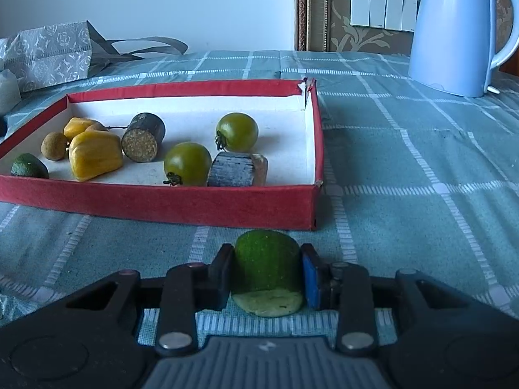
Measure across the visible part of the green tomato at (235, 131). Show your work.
Real size ≈ 3.4 cm
Edge pixels: (216, 129), (257, 135)
Apparent size = √((257 - 216)² + (135 - 129)²) = 41 px
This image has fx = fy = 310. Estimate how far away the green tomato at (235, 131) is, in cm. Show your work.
Distance from the camera = focal length · real size / apparent size = 310 · 3.4 / 41 = 25.7 cm
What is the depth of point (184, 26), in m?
0.70
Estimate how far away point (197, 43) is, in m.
0.72
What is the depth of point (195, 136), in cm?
29.0
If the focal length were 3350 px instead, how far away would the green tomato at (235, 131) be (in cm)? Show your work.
Distance from the camera = focal length · real size / apparent size = 3350 · 3.4 / 41 = 277.8 cm
